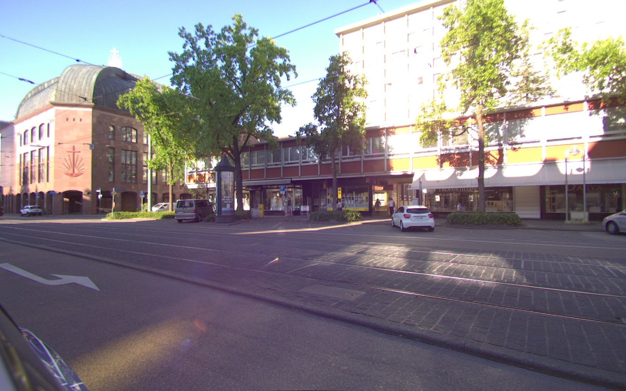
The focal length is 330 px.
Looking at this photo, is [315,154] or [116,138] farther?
[116,138]

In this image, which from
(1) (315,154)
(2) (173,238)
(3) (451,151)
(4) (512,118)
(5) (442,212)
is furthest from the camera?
(1) (315,154)

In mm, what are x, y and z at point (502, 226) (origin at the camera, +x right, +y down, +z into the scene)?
(11306, 1814, 18886)

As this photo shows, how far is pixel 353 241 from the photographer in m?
12.0

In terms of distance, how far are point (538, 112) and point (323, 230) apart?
55.2 ft

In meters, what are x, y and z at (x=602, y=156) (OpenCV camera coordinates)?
(18.56, -2.32, 20.53)

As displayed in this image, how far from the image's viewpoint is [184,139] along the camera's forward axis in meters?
35.8

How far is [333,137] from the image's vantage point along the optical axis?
2412cm

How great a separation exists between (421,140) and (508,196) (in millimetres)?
9148

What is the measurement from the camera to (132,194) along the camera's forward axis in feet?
180

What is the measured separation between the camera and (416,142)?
27262mm

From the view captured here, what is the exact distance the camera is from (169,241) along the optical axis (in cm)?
1220

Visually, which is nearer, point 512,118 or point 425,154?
point 512,118

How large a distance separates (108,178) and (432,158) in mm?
48512

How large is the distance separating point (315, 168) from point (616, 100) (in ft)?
72.4

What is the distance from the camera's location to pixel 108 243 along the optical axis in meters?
12.0

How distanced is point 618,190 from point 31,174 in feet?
250

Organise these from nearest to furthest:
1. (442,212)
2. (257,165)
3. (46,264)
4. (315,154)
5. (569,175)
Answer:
1. (46,264)
2. (569,175)
3. (442,212)
4. (315,154)
5. (257,165)

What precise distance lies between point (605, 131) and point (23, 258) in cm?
2957

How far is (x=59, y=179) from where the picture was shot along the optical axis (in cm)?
4798

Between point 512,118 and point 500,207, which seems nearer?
point 512,118

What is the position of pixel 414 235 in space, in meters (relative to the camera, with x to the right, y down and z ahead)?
(5.27, 1.98, 16.09)

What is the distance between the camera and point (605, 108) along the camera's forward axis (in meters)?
20.6
